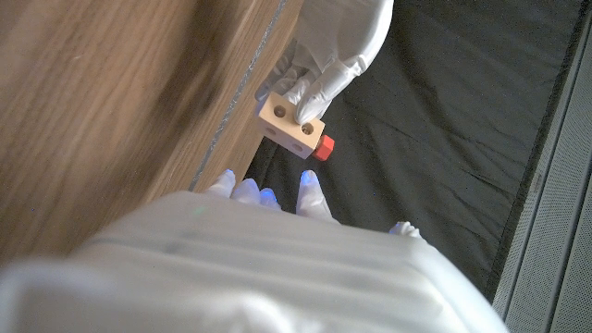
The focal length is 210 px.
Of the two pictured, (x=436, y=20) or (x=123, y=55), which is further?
(x=436, y=20)

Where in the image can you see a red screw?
(323, 146)

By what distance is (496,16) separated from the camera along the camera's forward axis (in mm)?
703

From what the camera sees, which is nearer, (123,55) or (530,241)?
(123,55)

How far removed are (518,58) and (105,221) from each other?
113.3 cm

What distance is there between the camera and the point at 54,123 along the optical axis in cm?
15.4

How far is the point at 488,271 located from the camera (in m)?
0.618

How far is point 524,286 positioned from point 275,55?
161.1cm

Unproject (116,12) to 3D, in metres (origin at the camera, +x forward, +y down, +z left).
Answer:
(0.161, -0.116, 0.143)

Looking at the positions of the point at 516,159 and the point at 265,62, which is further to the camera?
the point at 516,159

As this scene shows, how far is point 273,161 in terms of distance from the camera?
63.5 cm

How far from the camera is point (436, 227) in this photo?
2.063 ft

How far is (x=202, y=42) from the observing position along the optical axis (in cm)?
25.5

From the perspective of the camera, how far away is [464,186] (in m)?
0.646

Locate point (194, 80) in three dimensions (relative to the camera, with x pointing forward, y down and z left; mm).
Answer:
(270, -112, 137)

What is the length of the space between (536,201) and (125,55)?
1.863 metres

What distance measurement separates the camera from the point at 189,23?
0.226m

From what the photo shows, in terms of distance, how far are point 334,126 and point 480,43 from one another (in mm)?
566
